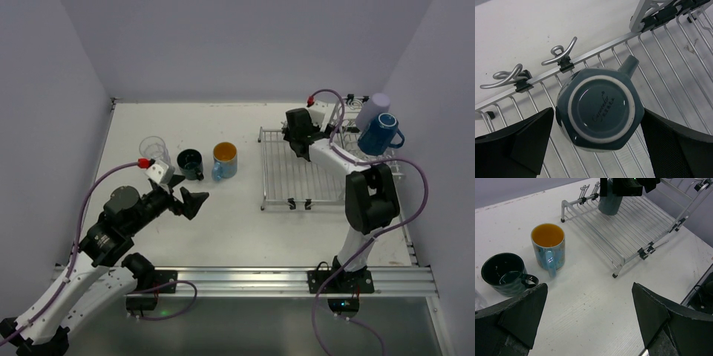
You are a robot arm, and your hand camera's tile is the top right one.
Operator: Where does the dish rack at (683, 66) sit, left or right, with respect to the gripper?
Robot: right
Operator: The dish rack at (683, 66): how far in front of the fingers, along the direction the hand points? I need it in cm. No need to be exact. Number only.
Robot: 13
